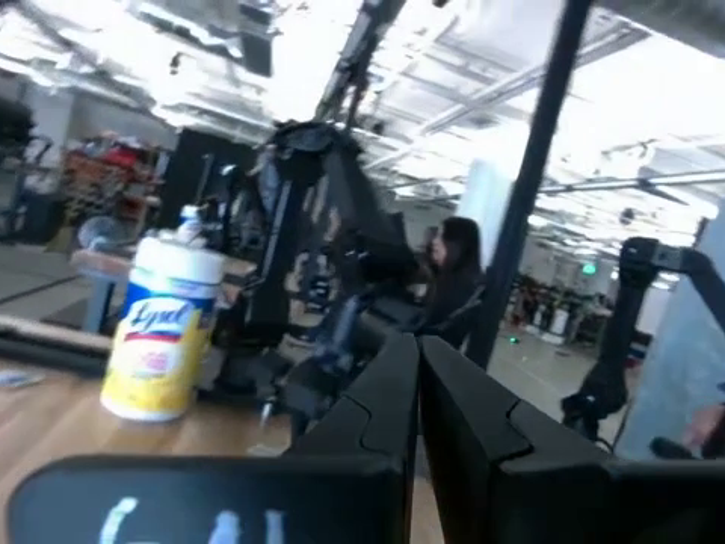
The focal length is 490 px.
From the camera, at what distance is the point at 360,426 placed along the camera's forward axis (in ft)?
0.213

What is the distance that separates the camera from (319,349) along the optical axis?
524mm

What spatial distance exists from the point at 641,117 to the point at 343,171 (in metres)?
4.028

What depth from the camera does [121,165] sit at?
5.051 m

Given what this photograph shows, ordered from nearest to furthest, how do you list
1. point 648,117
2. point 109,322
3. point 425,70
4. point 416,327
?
point 416,327 < point 109,322 < point 648,117 < point 425,70

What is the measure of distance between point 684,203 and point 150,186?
205.48 inches

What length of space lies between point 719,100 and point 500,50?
5.159ft

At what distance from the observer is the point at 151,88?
16.488 ft

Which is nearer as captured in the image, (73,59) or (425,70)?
(425,70)

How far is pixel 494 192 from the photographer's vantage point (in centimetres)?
441.1

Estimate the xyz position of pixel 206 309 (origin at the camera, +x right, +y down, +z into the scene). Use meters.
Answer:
(-0.196, 0.047, 0.623)

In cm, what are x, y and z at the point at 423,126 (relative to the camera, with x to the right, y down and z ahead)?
(64.0, -151.4, 508.5)

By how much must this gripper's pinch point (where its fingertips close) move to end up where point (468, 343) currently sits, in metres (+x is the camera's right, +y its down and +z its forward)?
(0.157, 0.095, 0.672)

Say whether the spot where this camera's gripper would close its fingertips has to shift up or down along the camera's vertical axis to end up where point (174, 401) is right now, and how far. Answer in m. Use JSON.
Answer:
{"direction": "down", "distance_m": 0.140}

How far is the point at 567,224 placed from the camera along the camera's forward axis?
465.7cm

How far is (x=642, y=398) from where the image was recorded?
2490 millimetres

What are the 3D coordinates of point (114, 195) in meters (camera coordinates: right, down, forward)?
(-2.514, -0.771, 5.040)

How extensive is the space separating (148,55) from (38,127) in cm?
129.6

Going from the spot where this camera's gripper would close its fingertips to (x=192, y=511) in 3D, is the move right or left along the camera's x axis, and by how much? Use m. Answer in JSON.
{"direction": "left", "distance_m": 0.027}

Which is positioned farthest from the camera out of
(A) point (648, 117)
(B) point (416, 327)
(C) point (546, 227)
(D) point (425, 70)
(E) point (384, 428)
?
(C) point (546, 227)

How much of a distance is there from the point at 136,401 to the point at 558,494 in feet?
2.067

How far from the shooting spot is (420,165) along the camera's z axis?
518.7cm

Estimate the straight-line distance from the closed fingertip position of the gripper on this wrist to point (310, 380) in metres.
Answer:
0.418

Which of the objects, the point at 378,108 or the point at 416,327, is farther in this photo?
the point at 378,108

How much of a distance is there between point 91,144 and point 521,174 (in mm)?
5273

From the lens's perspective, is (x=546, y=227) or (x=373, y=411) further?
(x=546, y=227)

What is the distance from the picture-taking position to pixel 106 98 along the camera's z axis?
196.03 inches
